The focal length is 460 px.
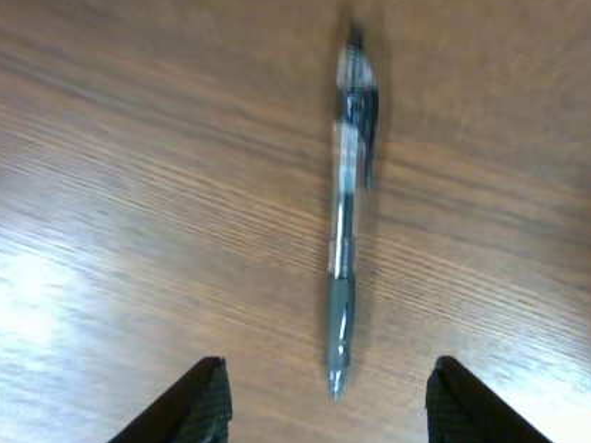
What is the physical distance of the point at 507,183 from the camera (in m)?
0.16

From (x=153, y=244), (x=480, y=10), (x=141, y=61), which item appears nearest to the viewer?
(x=480, y=10)

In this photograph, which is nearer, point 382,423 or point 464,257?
point 464,257

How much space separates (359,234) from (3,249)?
0.15 m

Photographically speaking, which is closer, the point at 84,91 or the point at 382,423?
the point at 84,91

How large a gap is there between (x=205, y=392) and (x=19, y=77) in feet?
0.51

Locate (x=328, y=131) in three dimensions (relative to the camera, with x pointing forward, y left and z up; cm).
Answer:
(16.4, -1.2, 3.2)

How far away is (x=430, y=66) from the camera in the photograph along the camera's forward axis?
15.2 centimetres

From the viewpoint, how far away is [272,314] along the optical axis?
18.9cm

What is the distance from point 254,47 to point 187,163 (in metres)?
0.05

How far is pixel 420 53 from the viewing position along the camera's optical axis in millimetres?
151

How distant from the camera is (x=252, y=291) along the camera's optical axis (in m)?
0.19

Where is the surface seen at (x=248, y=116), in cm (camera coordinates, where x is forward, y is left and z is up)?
(16.7, 1.6, 3.8)

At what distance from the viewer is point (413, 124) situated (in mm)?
158

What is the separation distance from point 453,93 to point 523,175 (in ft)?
0.13

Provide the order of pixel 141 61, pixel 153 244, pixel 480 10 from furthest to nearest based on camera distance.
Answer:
pixel 153 244 → pixel 141 61 → pixel 480 10

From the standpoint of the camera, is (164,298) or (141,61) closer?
(141,61)

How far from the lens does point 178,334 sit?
199mm

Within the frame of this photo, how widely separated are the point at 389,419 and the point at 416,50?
0.487ft

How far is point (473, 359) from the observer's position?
7.10 inches

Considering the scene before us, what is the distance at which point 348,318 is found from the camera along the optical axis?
18.2 centimetres

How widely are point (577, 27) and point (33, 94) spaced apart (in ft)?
0.63

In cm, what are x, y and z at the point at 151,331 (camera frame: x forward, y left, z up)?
(20.0, 6.0, -4.6)
